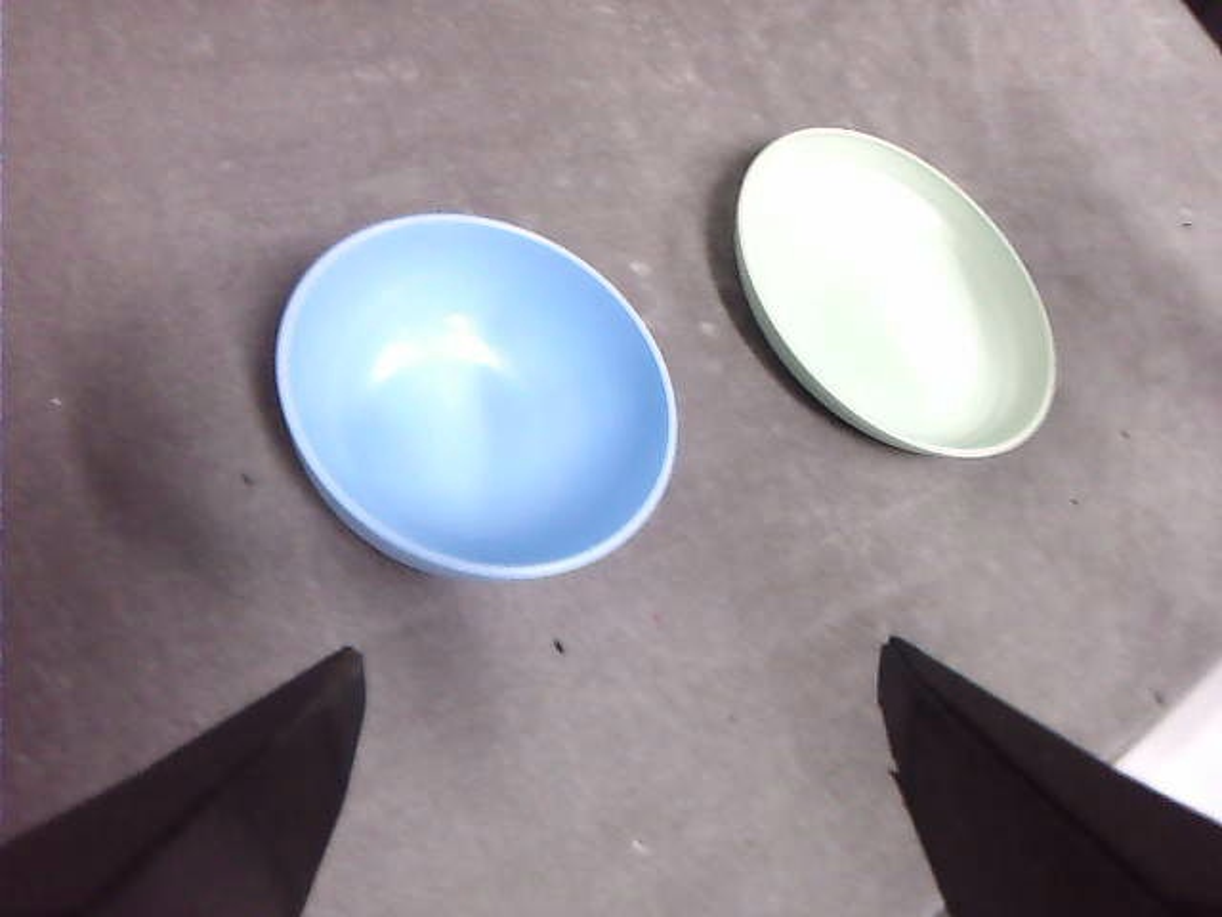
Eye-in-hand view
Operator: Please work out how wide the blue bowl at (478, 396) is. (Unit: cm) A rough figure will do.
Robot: 14 cm
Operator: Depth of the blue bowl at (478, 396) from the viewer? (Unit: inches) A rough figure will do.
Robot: 13 in
